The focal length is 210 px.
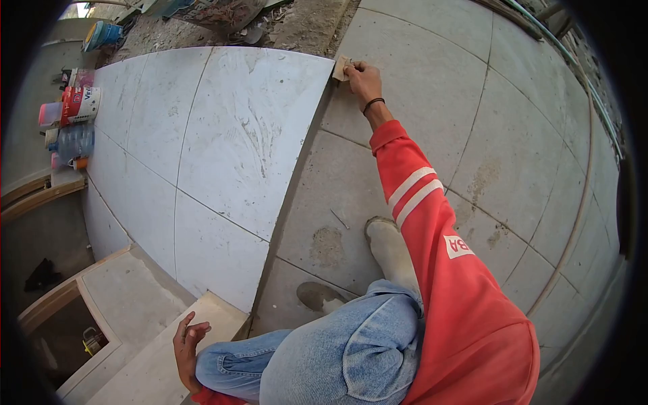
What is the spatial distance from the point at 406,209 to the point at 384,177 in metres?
0.070

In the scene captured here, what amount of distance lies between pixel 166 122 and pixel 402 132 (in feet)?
2.524

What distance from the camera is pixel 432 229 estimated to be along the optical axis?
26.4 centimetres

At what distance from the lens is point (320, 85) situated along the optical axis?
0.416 metres

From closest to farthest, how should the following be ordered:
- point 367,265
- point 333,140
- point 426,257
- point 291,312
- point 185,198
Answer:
point 426,257 → point 333,140 → point 367,265 → point 185,198 → point 291,312

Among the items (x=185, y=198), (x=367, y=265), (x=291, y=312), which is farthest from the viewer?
(x=291, y=312)

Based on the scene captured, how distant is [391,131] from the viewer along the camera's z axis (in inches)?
13.08

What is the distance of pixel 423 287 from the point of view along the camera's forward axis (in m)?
0.238

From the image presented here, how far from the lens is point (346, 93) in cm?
45.2

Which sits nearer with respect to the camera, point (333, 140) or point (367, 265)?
point (333, 140)

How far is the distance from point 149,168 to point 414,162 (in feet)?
3.111

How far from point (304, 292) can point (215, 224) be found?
0.353m

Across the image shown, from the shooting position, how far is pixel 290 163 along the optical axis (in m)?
0.483

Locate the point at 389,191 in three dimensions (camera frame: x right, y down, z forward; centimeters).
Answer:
(12.6, -3.0, 34.6)

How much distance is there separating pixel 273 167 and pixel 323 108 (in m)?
0.191

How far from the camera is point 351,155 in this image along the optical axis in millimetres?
497

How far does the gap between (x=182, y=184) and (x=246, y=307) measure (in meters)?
0.502

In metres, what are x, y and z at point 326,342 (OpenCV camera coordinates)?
(0.008, 0.112, 0.147)

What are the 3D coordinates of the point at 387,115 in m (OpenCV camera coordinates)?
(0.129, -0.169, 0.339)

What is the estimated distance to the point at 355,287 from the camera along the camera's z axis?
1.965 feet

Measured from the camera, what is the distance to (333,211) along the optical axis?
0.544m

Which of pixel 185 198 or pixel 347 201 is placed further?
pixel 185 198

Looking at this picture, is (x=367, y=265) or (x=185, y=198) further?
(x=185, y=198)
